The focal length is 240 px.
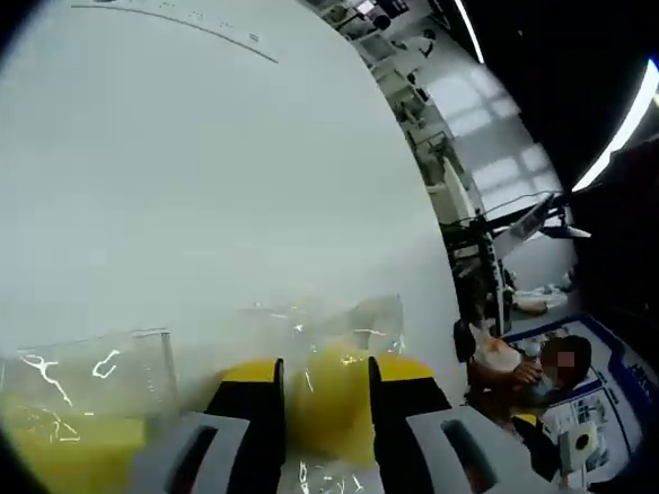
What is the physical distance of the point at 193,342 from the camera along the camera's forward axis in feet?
0.299

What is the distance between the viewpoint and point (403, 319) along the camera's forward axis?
25.0 centimetres

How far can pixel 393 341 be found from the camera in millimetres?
221

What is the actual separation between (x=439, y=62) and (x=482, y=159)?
2.508m

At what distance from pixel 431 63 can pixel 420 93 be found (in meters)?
1.381

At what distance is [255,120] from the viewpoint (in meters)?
0.167

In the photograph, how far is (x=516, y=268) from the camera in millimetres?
3220

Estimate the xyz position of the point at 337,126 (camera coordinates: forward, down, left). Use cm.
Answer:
(27.5, -15.2, -1.1)

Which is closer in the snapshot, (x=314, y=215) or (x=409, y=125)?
(x=314, y=215)

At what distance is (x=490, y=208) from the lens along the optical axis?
354.6cm

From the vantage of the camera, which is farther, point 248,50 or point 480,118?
point 480,118

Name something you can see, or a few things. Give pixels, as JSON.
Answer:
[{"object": "round yellow block", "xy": [330, 400]}]

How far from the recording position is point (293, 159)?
189mm

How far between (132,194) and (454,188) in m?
1.926

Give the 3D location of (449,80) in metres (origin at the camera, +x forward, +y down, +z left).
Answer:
(3.659, -3.514, -2.538)

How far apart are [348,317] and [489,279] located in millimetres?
536

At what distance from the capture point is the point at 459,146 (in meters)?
3.778

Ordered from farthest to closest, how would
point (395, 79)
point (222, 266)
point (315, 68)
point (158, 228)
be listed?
point (395, 79), point (315, 68), point (222, 266), point (158, 228)
